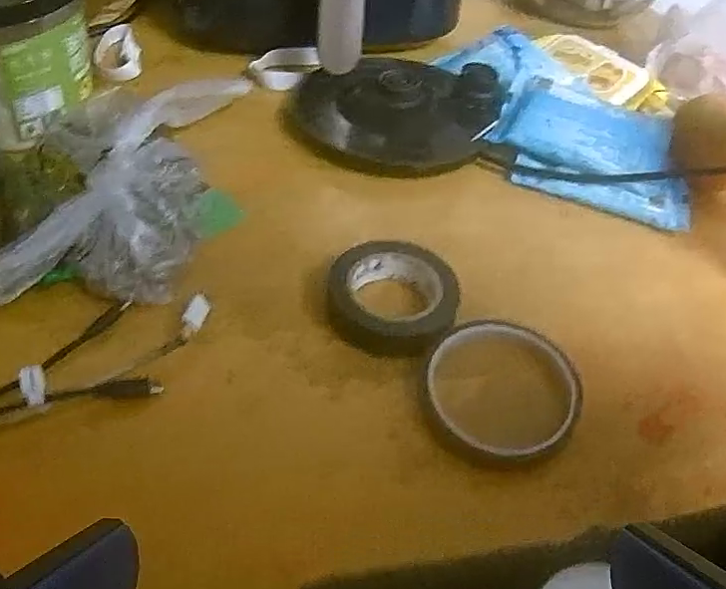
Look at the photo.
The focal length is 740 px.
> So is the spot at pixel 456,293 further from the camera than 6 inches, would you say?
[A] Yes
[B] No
[A] Yes
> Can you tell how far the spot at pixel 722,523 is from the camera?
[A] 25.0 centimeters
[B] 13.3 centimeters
[A] 25.0 centimeters
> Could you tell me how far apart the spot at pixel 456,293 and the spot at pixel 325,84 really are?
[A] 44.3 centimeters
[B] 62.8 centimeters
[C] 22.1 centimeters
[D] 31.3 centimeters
[C] 22.1 centimeters
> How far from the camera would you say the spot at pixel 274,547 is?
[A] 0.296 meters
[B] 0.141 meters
[A] 0.296 meters
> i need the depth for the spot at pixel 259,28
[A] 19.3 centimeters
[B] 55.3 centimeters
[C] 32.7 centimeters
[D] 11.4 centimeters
[B] 55.3 centimeters
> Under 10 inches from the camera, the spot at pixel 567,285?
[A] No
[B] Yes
[A] No
